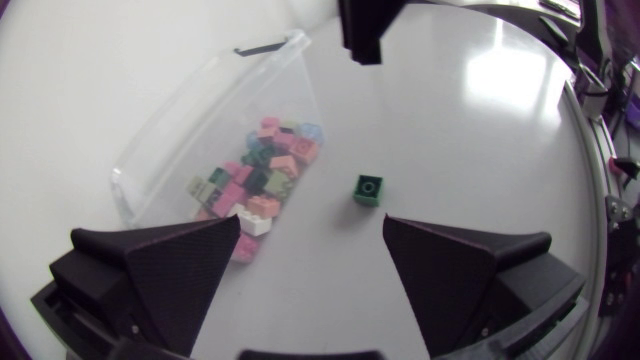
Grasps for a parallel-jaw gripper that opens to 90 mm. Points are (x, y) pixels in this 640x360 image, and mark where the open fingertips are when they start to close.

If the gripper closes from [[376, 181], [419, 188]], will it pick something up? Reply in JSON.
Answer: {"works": false, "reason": "finger_hits_object"}

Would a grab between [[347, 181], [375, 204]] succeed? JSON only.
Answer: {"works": false, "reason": "finger_hits_object"}

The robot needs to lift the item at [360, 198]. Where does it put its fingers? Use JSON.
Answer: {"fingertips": [[349, 189], [391, 198]]}

